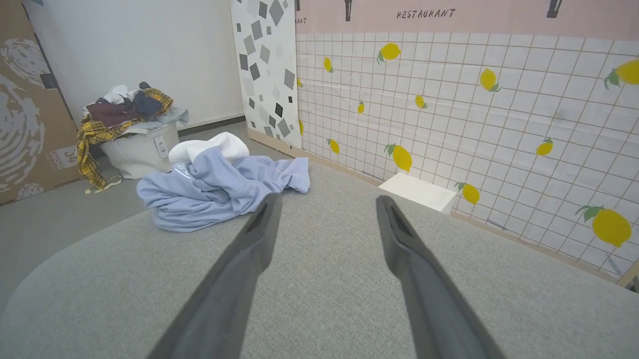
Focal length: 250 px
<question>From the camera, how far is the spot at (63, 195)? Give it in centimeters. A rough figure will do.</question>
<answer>Around 120 centimeters.</answer>
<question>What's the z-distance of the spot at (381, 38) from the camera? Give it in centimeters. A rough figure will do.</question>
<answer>Approximately 83 centimeters.</answer>
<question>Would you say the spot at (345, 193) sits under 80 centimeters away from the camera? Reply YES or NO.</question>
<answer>YES</answer>
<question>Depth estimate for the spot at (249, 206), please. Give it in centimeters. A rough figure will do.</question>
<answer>The spot at (249, 206) sits about 36 centimeters away.</answer>
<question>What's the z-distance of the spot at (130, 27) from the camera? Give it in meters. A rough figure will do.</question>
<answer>1.39 meters or so.</answer>
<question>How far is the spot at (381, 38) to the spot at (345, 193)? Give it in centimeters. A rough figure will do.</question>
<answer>Straight line: 67 centimeters.</answer>
